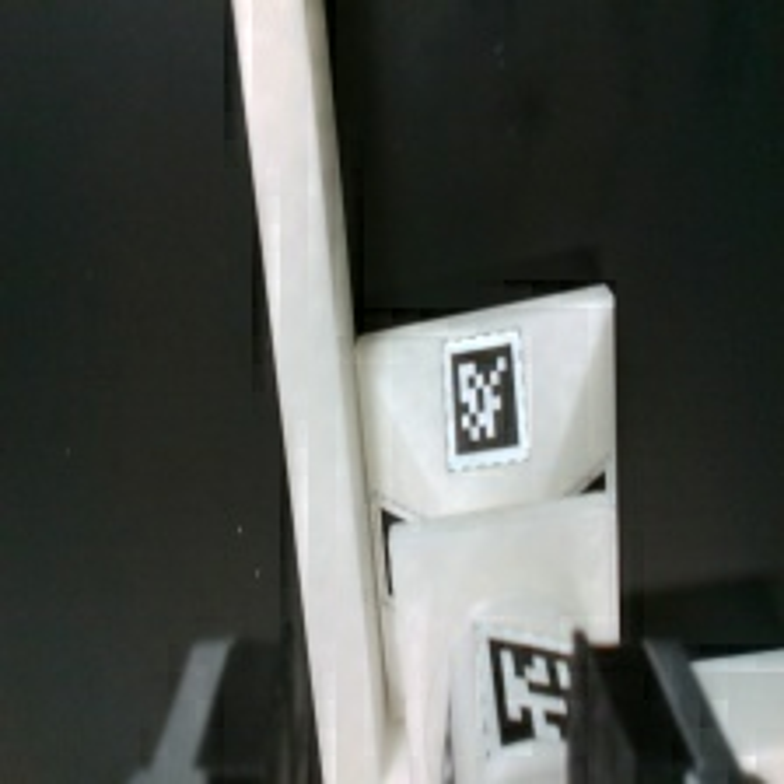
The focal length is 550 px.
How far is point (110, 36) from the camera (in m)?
0.194
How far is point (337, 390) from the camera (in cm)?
17.6
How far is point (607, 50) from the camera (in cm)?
18.0
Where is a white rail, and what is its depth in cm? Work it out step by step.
Location: (309, 351)
Edges: (279, 394), (356, 386)
Size in pixels = √((356 − 279)² + (394 − 386)²) = 77 px
Physical size ≈ 2.5 cm
Distance from the camera = focal length × physical size ÷ size in pixels = 550 × 2.5 ÷ 77 = 17.9 cm
